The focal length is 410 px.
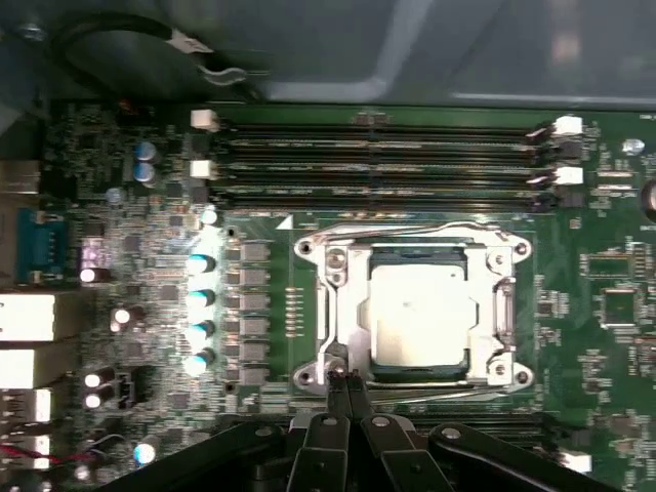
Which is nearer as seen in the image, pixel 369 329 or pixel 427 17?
pixel 427 17

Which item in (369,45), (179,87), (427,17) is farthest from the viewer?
(179,87)

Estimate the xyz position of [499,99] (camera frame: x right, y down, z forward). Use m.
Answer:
(0.075, -0.067, 0.175)

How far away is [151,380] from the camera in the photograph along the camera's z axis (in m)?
0.17

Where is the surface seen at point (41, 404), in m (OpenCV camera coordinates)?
(-0.112, 0.060, 0.158)

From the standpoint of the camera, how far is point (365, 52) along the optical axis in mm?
147

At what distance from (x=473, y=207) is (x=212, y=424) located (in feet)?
0.49

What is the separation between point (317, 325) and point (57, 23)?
5.47 inches

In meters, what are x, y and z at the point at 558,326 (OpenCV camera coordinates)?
(0.104, 0.033, 0.180)

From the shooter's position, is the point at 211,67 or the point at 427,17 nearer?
the point at 427,17

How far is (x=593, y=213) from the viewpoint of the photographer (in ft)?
0.60

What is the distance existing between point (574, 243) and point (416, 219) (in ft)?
0.24

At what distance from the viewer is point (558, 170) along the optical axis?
0.17 metres

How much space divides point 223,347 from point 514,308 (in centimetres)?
12.7

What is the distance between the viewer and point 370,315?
0.564ft

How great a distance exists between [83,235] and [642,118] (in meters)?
0.26

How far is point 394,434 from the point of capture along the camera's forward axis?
108mm

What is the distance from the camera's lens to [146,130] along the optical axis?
0.584 ft

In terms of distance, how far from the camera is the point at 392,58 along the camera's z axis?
0.15m

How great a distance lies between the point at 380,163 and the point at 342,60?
46 millimetres

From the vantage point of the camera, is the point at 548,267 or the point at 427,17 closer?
the point at 427,17

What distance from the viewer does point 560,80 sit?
0.523ft

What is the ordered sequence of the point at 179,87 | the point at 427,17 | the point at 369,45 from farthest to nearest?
the point at 179,87 → the point at 369,45 → the point at 427,17
